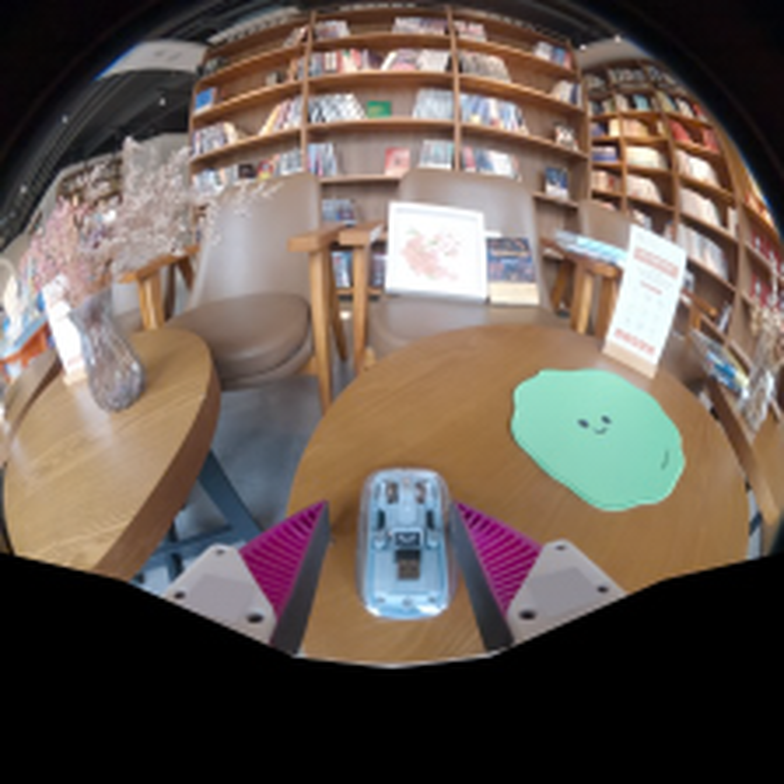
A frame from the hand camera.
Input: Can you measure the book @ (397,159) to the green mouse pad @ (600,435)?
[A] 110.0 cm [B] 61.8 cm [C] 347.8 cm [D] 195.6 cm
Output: [D]
